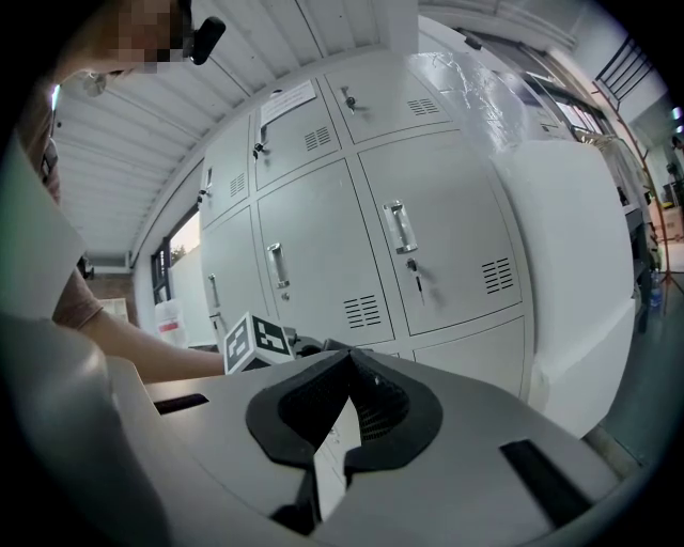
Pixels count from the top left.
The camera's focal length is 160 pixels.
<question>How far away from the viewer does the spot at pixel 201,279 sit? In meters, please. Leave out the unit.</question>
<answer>1.577</answer>
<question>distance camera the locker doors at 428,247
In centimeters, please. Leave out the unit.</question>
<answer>28.9</answer>
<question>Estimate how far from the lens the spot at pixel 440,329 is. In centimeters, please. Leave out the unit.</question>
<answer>28.1</answer>
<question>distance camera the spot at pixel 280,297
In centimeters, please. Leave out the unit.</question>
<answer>37.2</answer>
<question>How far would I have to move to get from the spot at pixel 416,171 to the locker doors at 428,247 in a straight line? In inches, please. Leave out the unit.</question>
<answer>6.5</answer>
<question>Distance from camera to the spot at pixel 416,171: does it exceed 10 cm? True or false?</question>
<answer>True</answer>
